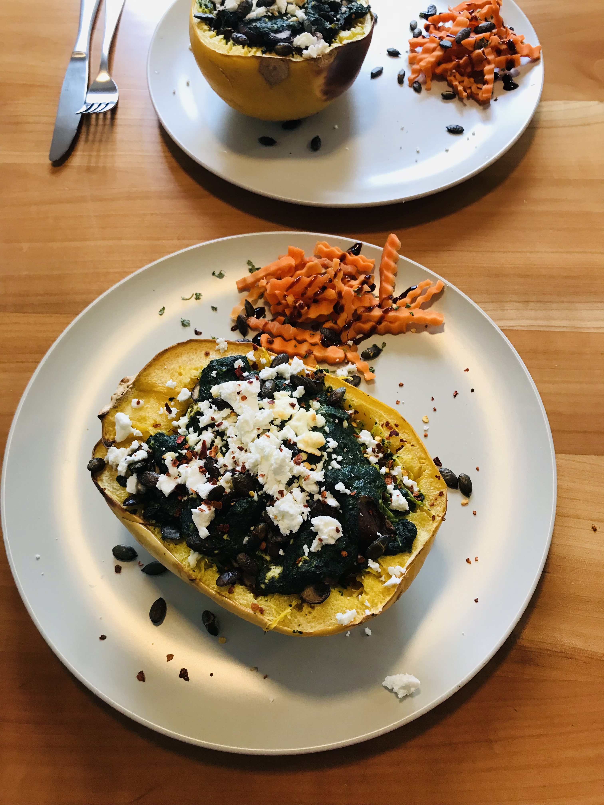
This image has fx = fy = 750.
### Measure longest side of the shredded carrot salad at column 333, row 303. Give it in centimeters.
11.7 cm

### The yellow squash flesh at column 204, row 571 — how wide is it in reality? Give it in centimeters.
11.9 cm

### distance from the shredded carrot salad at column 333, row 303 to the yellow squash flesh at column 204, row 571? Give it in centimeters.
17.0 cm

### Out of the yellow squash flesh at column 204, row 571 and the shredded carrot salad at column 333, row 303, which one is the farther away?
the shredded carrot salad

